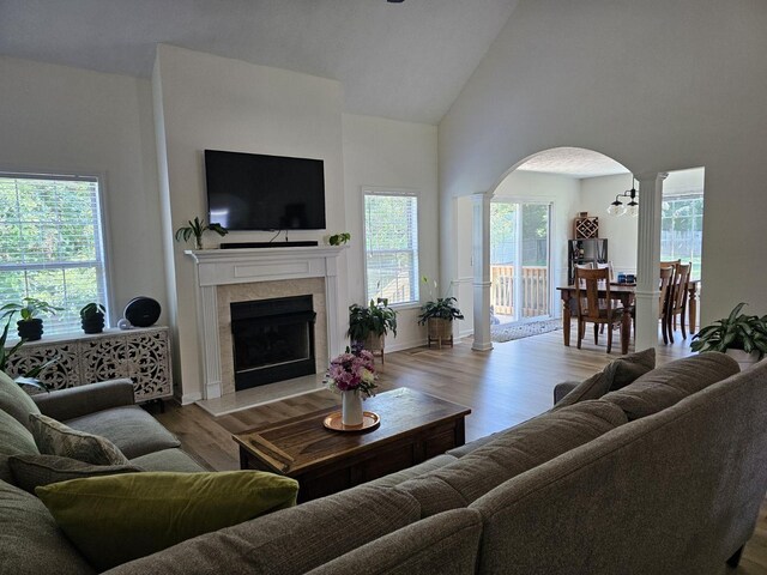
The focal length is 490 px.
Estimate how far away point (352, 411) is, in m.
2.568
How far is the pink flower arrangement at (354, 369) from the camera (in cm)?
251.0
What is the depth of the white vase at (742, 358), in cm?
333.2
